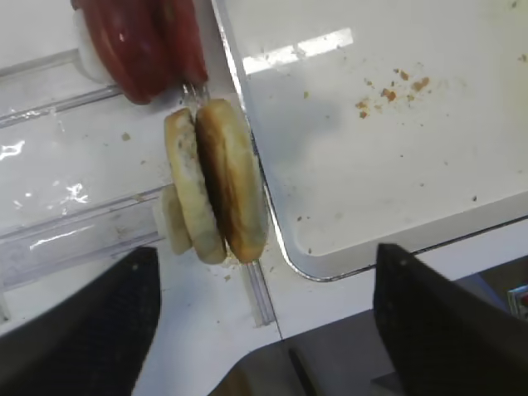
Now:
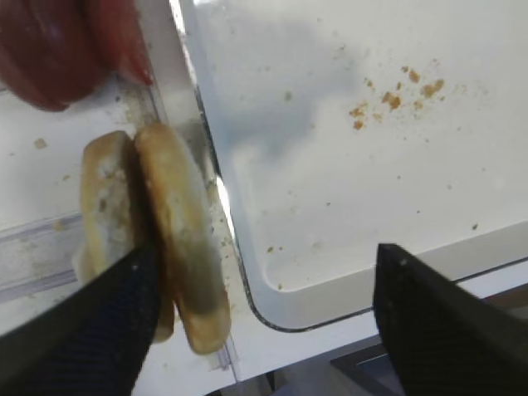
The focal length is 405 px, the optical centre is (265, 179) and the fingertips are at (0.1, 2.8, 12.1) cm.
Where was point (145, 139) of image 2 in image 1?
[205, 107]
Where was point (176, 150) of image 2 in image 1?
[227, 105]
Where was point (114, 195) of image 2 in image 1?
[187, 139]
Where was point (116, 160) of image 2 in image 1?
[188, 118]
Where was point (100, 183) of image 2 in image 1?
[178, 130]
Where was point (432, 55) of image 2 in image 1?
[416, 58]
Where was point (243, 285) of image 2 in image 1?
[280, 245]
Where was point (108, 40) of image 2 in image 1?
[180, 46]
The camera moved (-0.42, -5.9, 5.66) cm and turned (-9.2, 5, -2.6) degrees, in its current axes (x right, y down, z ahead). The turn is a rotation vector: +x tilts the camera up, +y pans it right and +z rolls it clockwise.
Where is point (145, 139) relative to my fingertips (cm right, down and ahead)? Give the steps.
In image 1: (205, 107)
Lens distortion: small
Corrected for the turn = (205, 107) rotated by (9.2, -5, 2.6) degrees = (170, 32)
Parallax in y = 32 − 139 = -107 px
Pixels from centre = 32 − 179 = -147 px
Depth = (focal length × move down − pixels from centre × move ahead) / parallax = (405 × (-5.9) − (-147) × 5.66) / (-107) = (-2389.5 − (-832.02)) / (-107) = -1557.48 / (-107) = 14.6 cm
Right of the camera = (x − centre x) × depth / focal length = (145 − 265) × 14.6 / 405 = -4.3 cm
Down from the camera = (y − centre y) × depth / focal length = (139 − 179) × 14.6 / 405 = -1.4 cm
From the fingertips = (right, down, depth) − fingertips = (-4.3, -1.4, 14.6) − (0.1, 2.8, 12.1) = (-4.4, -4.2, 2.5) cm
Between the fingers? no
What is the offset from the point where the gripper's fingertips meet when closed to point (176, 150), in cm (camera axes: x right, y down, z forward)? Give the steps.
In image 1: (227, 105)
Lens distortion: small
Corrected for the turn = (227, 105) rotated by (9.2, -5, 2.6) degrees = (194, 31)
Parallax in y = 31 − 150 = -119 px
Pixels from centre = 31 − 179 = -148 px
Depth = (focal length × move down − pixels from centre × move ahead) / parallax = (405 × (-5.9) − (-148) × 5.66) / (-119) = (-2389.5 − (-837.68)) / (-119) = -1551.82 / (-119) = 13.0 cm
Right of the camera = (x − centre x) × depth / focal length = (176 − 265) × 13.0 / 405 = -2.9 cm
Down from the camera = (y − centre y) × depth / focal length = (150 − 179) × 13.0 / 405 = -0.9 cm
From the fingertips = (right, down, depth) − fingertips = (-2.9, -0.9, 13.0) − (0.1, 2.8, 12.1) = (-3.0, -3.7, 0.9) cm
Between the fingers? no
